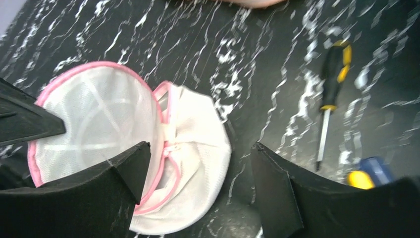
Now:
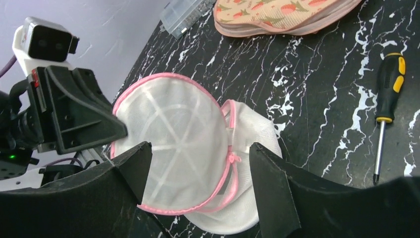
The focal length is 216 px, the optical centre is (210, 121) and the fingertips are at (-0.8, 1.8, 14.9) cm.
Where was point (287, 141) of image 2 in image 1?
[235, 125]
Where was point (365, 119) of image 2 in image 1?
[311, 106]
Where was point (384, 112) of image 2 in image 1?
[329, 101]
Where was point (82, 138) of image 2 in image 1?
out of view
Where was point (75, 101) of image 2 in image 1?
out of view
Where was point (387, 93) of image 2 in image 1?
[332, 82]
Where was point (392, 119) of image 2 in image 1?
[336, 107]
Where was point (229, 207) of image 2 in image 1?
[168, 203]
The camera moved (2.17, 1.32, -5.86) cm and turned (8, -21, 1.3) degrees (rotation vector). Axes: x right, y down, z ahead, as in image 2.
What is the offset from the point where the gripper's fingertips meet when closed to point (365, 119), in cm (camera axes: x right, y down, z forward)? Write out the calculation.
Match in image 1: (311, 106)
Lens distortion: small
Corrected for the turn = (311, 106) rotated by (-8, 21, -1.3) degrees = (434, 133)
Disparity in x = 434 - 365 = 69 px
Pixels from centre = 434 - 210 = 224 px
Depth = (focal length * move right - pixels from centre * move ahead) / disparity = (216 * 2.17 - 224 * (-5.86)) / 69 = (468.72 - (-1312.64)) / 69 = 1781.36 / 69 = 25.8 cm
Right of the camera ~ 18.9 cm
Down from the camera ~ -0.2 cm
From the fingertips = (right, down, depth) - fingertips = (18.9, -0.2, 25.8) - (-0.8, 1.8, 14.9) = (19.7, -2.0, 10.9) cm
Would closing now pinch that exact spot? no
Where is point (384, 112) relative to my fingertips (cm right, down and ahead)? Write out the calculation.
Match in image 1: (329, 101)
Lens distortion: small
Corrected for the turn = (329, 101) rotated by (-8, 21, -1.3) degrees = (465, 125)
Disparity in x = 465 - 384 = 81 px
Pixels from centre = 465 - 210 = 255 px
Depth = (focal length * move right - pixels from centre * move ahead) / disparity = (216 * 2.17 - 255 * (-5.86)) / 81 = (468.72 - (-1494.3)) / 81 = 1963.02 / 81 = 24.2 cm
Right of the camera ~ 19.8 cm
Down from the camera ~ -1.0 cm
From the fingertips = (right, down, depth) - fingertips = (19.8, -1.0, 24.2) - (-0.8, 1.8, 14.9) = (20.6, -2.8, 9.3) cm
Would closing now pinch that exact spot? no
